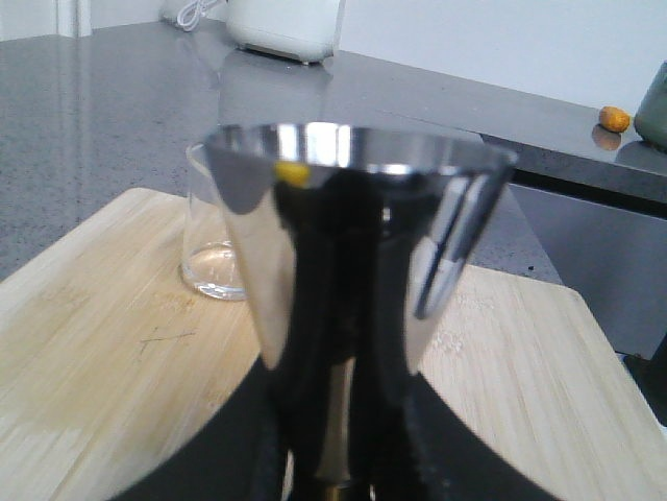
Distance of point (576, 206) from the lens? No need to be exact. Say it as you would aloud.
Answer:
Seventy-nine centimetres.
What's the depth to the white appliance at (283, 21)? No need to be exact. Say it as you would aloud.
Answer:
Ninety-three centimetres.
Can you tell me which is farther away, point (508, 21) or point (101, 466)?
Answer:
Point (508, 21).
